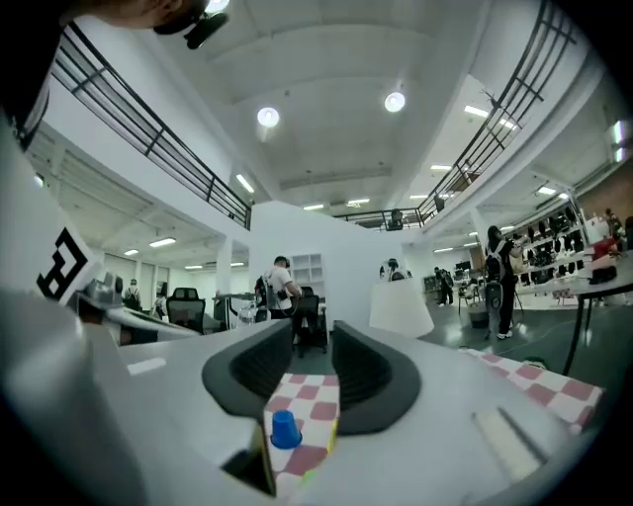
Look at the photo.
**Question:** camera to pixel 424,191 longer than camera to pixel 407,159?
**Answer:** Yes

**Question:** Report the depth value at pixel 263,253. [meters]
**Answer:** 3.46

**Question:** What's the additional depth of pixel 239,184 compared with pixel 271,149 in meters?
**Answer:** 0.86

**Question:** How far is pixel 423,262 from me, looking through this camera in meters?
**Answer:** 4.73

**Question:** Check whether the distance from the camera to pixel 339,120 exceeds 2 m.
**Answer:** Yes

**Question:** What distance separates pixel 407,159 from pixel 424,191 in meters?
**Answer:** 2.84

